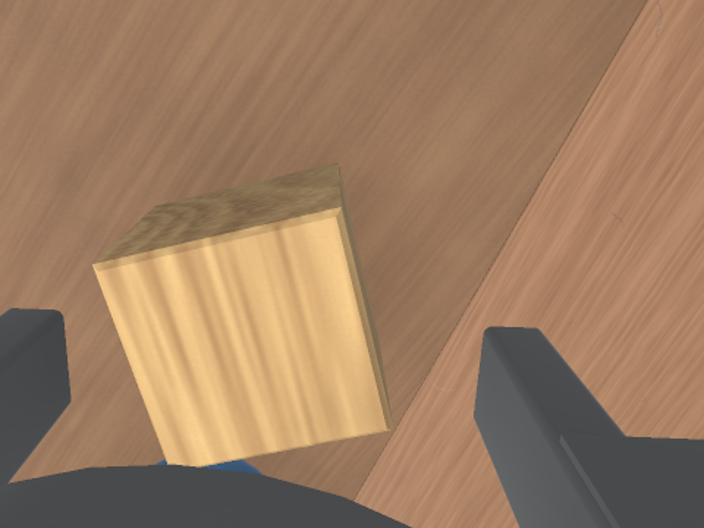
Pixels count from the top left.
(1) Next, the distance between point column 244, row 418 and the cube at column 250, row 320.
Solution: That's roughly 2.5 centimetres.
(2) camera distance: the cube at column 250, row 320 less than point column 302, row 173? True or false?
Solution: True.
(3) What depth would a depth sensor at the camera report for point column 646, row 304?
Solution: 19.6 centimetres or so.
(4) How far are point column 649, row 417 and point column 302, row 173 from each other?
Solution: approx 13.6 centimetres
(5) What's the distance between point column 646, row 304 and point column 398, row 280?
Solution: About 7.5 centimetres, straight-line.
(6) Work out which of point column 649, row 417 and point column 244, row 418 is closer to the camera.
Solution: Closer: point column 244, row 418
